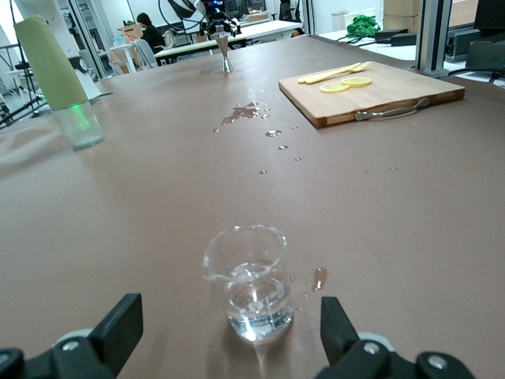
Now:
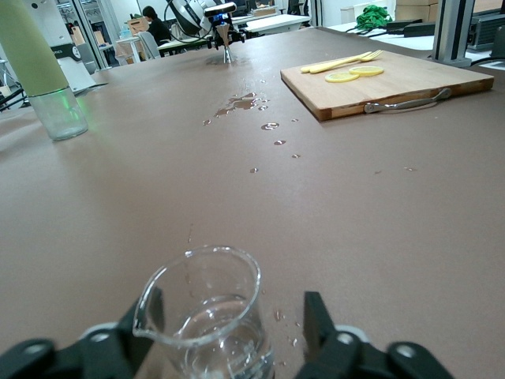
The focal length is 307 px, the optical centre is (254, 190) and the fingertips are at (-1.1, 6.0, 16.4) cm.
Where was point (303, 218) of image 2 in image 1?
[307, 208]
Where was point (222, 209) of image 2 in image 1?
[240, 204]
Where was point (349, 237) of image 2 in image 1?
[344, 221]
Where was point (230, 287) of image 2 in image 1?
[261, 253]
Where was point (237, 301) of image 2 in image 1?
[264, 265]
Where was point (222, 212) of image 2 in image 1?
[239, 206]
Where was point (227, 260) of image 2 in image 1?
[261, 234]
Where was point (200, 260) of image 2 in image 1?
[244, 233]
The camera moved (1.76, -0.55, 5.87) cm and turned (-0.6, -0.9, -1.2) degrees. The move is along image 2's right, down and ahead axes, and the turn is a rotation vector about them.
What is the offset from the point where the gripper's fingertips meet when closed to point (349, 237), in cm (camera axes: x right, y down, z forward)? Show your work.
Match in image 1: (344, 221)
Lens distortion: small
Without the rotation = (344, 221) rotated by (0.6, 0.9, 1.2) degrees = (349, 220)
Disparity in y = 220 - 237 = -17 px
Pixels from centre = 220 - 190 = 30 px
Depth = (focal length * move down - pixels from centre * move ahead) / disparity = (307 * (-0.55) - 30 * 5.87) / (-17) = (-168.85 - 176.1) / (-17) = -344.95 / (-17) = 20.3 cm
Right of the camera = (x - centre x) * depth / focal length = (349 - 254) * 20.3 / 307 = 6.3 cm
Down from the camera = (y - centre y) * depth / focal length = (237 - 190) * 20.3 / 307 = 3.1 cm
Offset = (right, down, depth) - fingertips = (6.3, 3.1, 20.3) - (-1.1, 6.0, 16.4) = (7.4, -2.9, 3.9) cm
If I closed now, would that point be between the fingertips? no
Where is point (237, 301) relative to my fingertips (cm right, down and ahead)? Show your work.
Match in image 1: (264, 265)
Lens distortion: small
Without the rotation = (264, 265) rotated by (0.6, 0.9, 1.2) degrees = (267, 262)
Disparity in y = 262 - 301 = -39 px
Pixels from centre = 262 - 190 = 72 px
Depth = (focal length * move down - pixels from centre * move ahead) / disparity = (307 * (-0.55) - 72 * 5.87) / (-39) = (-168.85 - 422.64) / (-39) = -591.49 / (-39) = 15.2 cm
Right of the camera = (x - centre x) * depth / focal length = (237 - 254) * 15.2 / 307 = -0.8 cm
Down from the camera = (y - centre y) * depth / focal length = (301 - 190) * 15.2 / 307 = 5.5 cm
Offset = (right, down, depth) - fingertips = (-0.8, 5.5, 15.2) - (-1.1, 6.0, 16.4) = (0.3, -0.5, -1.2) cm
If I closed now, would that point be between the fingertips? yes
